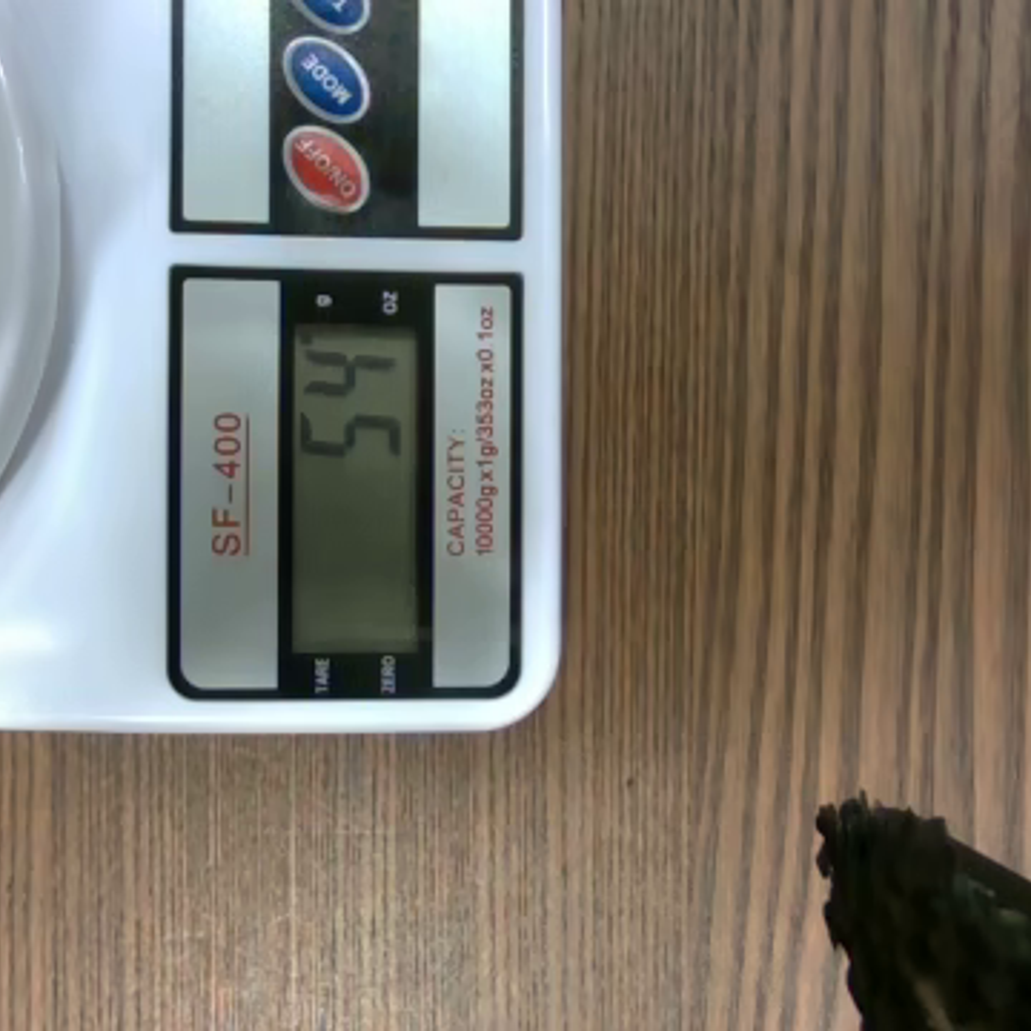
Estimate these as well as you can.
How wide is the display at pixel (350, 359) where the fingers would close on it? Give it in cm. Leave out the unit.

2

I'd like the distance from the camera to the display at pixel (350, 359). Give it in cm. Leave out the unit.

15

How far away from the viewer does the scale at pixel (193, 519) sit? Give it in cm. Leave out the unit.

15

